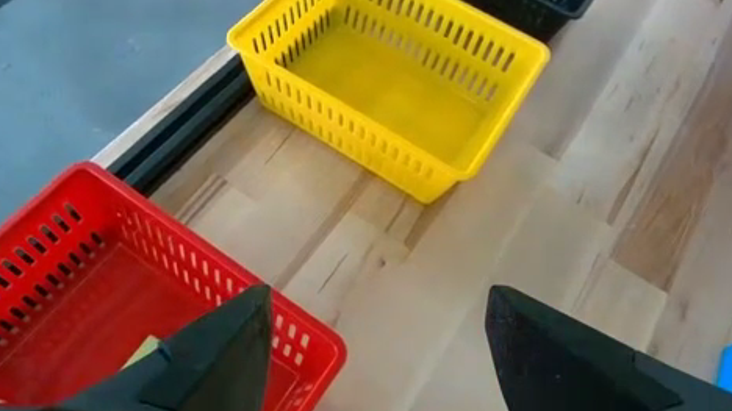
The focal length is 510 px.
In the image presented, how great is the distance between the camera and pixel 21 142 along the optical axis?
115.5 cm

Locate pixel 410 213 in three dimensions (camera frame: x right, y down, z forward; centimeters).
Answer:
(2.6, 0.5, 30.3)

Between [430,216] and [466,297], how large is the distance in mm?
52

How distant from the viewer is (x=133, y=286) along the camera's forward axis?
0.844ft

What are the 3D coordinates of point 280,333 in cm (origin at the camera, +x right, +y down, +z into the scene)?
(-3.9, 5.9, 23.0)

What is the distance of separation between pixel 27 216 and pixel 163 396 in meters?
0.199

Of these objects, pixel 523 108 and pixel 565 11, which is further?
pixel 523 108

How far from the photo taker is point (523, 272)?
0.294 metres

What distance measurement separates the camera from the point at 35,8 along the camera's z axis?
1.361 meters

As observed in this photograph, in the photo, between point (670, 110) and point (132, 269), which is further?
point (670, 110)

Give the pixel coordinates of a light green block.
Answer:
[141,352]

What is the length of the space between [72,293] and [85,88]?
1196 mm

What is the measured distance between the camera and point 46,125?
3.895ft

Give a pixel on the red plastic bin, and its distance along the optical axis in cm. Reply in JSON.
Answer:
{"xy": [25, 289], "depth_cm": 23.0}

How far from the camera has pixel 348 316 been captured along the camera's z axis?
0.269 meters

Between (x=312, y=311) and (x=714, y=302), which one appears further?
(x=714, y=302)

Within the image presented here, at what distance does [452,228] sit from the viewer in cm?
30.2

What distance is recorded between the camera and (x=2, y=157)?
113.1cm

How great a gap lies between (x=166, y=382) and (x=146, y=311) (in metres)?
0.212
